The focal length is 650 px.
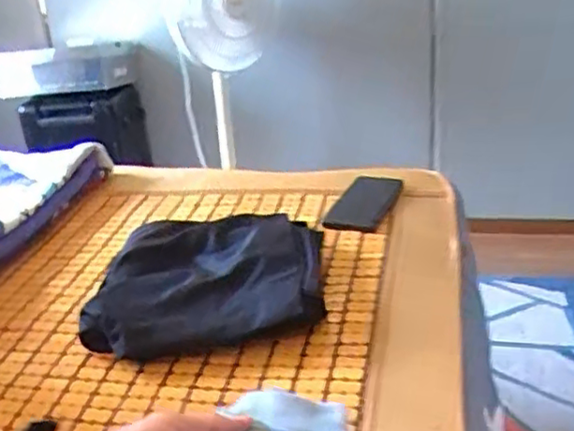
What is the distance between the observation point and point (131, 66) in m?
1.974

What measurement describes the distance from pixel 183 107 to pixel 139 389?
53.84 inches

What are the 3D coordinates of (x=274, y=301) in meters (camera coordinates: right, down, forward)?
(-0.013, 0.090, 0.686)

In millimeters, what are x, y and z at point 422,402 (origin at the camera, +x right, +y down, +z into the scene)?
(122, 168, 596)

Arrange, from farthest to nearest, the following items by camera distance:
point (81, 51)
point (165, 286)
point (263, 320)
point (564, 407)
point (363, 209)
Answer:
point (81, 51), point (564, 407), point (363, 209), point (165, 286), point (263, 320)

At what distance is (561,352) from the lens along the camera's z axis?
1533 millimetres

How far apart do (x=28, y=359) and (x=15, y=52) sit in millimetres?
1598

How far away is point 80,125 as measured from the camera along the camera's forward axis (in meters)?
1.876

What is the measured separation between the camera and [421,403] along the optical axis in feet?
1.950

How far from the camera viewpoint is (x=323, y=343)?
683 mm

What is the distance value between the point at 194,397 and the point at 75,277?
31.6cm

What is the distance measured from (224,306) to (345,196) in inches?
13.57

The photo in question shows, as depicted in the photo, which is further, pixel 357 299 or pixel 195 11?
pixel 195 11

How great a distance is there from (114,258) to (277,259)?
250 millimetres

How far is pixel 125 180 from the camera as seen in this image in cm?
114.8

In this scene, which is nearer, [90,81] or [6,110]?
[90,81]

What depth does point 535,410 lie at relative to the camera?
139.1 centimetres

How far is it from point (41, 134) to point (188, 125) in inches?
18.55

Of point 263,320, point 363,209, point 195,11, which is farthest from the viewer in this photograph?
point 195,11

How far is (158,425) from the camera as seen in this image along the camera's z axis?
475mm

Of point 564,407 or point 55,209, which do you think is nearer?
point 55,209

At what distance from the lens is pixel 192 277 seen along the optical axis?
30.25 inches

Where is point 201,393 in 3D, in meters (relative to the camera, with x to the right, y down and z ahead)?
(-0.083, 0.172, 0.631)
